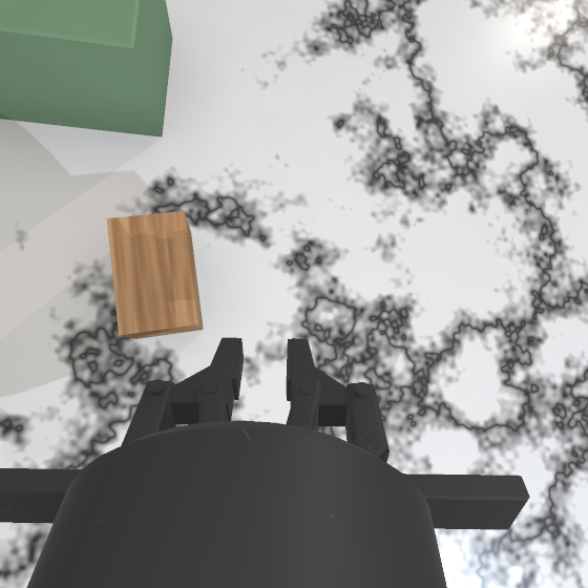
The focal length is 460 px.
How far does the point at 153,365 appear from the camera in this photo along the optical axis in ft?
0.719

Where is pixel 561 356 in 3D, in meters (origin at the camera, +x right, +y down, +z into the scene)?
(0.145, 0.034, 0.247)

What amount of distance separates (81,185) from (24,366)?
0.091 metres

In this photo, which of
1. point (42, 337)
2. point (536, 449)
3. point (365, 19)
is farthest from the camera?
point (365, 19)

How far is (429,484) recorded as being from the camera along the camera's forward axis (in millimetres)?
106

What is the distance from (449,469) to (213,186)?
0.616 feet

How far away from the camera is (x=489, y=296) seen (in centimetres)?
24.7

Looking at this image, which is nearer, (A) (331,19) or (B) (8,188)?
(B) (8,188)

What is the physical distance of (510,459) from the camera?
23.6cm

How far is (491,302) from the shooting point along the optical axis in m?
0.246

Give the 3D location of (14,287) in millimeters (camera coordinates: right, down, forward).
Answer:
(-132, -3, 216)

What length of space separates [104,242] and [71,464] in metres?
0.105

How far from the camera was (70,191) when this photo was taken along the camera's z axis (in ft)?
0.740

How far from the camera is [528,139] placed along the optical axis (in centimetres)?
26.4

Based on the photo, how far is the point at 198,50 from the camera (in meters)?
0.245

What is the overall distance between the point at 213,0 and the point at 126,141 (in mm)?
94

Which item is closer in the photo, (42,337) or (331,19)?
(42,337)
